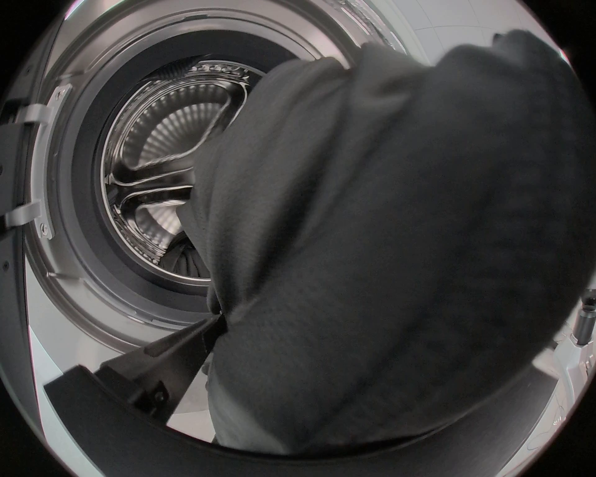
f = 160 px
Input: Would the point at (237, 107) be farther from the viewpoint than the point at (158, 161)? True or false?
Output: true
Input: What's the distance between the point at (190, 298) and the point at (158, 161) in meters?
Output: 0.325 metres
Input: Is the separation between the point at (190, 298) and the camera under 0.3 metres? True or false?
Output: true
